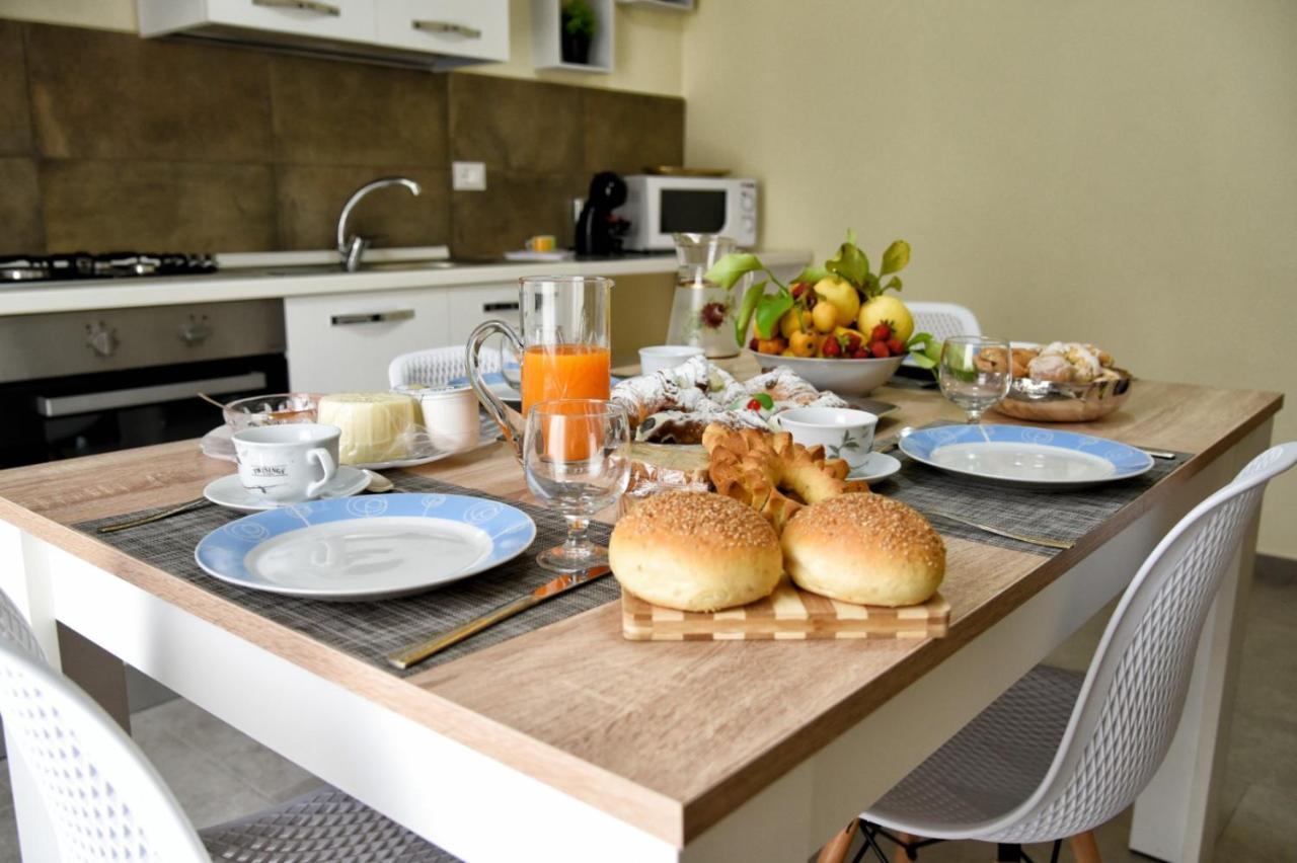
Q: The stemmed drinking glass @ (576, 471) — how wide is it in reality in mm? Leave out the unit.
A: 80
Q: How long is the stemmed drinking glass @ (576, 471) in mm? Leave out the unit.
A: 130
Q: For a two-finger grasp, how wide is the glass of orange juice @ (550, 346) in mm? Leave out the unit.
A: 138
